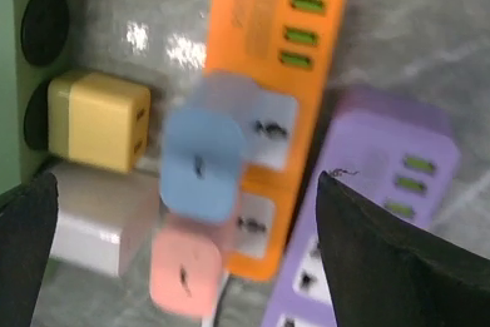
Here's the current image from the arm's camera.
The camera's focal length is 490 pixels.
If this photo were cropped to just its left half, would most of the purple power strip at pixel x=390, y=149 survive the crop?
no

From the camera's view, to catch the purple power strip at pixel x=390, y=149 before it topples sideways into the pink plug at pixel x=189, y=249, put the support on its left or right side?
left

